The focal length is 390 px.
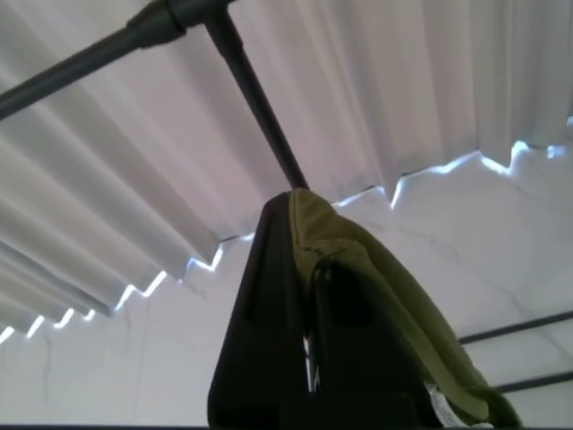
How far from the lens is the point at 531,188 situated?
1332 mm

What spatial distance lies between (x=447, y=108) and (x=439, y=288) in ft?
1.94

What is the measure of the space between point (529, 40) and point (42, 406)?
213.4 cm

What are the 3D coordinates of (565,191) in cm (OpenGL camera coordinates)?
(88.5, 7.4, -128.2)

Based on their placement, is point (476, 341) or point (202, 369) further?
point (202, 369)

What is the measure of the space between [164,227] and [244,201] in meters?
0.33

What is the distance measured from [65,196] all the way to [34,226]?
216 millimetres

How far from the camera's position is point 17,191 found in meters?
1.22

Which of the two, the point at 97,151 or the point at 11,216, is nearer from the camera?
the point at 97,151

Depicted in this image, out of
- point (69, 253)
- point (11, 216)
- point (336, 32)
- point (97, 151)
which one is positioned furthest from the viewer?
point (69, 253)

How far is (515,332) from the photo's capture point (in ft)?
3.58

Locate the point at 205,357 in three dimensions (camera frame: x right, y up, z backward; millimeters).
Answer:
(-293, -518, -1381)

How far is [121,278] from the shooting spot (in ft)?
5.41

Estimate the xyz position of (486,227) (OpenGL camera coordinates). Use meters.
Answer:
(0.652, -0.041, -1.305)

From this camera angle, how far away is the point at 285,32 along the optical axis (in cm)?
104.4

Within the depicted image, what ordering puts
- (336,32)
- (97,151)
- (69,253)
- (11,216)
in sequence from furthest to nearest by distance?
(69,253) > (11,216) > (97,151) > (336,32)

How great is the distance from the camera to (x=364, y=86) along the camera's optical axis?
1171 millimetres

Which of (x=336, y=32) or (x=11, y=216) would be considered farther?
(x=11, y=216)

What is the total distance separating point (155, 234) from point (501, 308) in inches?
47.41

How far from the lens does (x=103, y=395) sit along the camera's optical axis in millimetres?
1430

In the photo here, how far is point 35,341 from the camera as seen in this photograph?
5.704 ft

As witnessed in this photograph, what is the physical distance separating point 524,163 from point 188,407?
1439 mm

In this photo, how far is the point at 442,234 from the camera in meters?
1.34
